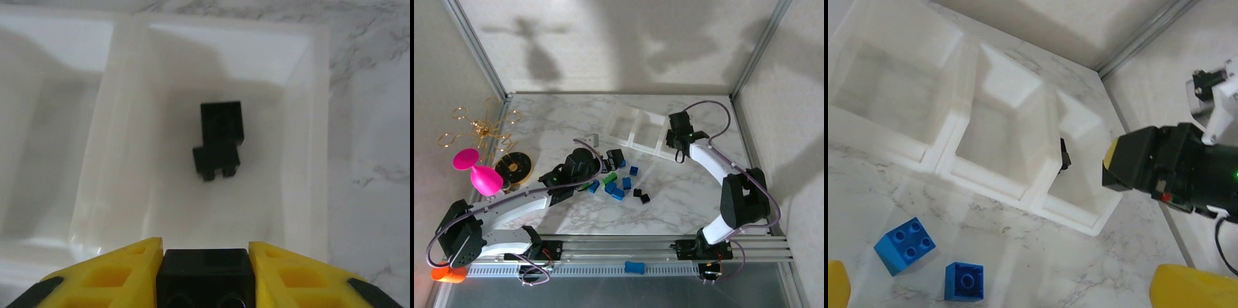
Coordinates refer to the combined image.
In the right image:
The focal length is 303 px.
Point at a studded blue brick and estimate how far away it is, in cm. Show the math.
Pixel: (905, 244)
Edge pixels: (882, 260), (925, 230)
Span in pixels = √((925 - 882)² + (260 - 230)²) = 52 px
Actual span ≈ 4.6 cm
Distance = focal length · actual span / span in pixels = 303 · 4.6 / 52 = 26.8 cm
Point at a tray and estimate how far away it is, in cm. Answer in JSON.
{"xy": [944, 154], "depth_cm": 29.9}
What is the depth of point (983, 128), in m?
0.417
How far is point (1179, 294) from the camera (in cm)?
8.1
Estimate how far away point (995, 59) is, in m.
0.382
